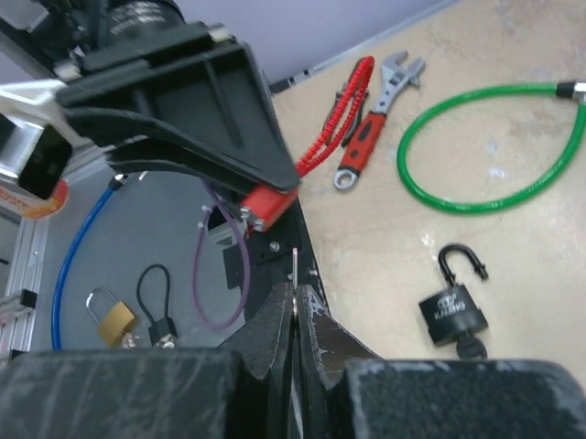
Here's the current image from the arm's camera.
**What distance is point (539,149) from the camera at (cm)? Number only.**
46.7

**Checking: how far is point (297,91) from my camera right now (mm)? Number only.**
694

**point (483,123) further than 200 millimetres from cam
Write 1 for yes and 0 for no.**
1

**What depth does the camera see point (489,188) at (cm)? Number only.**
46.9

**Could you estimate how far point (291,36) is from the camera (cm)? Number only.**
70.8

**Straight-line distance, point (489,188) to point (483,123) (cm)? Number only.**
10.1

